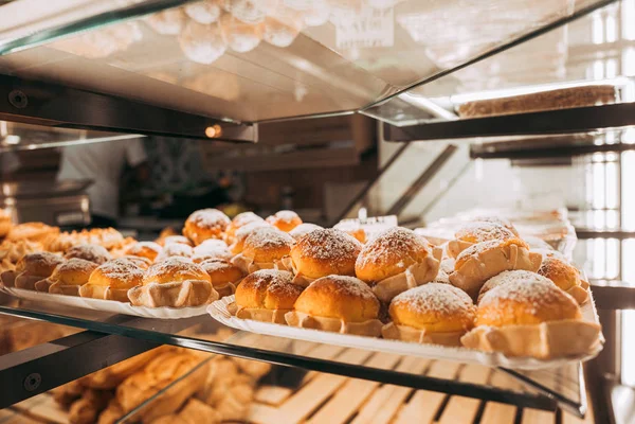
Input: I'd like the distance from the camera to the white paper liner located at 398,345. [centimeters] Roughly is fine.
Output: approx. 45 cm
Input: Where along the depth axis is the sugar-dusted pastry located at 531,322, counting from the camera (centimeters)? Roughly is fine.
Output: approx. 44 cm
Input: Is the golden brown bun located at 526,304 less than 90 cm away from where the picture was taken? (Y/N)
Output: Y
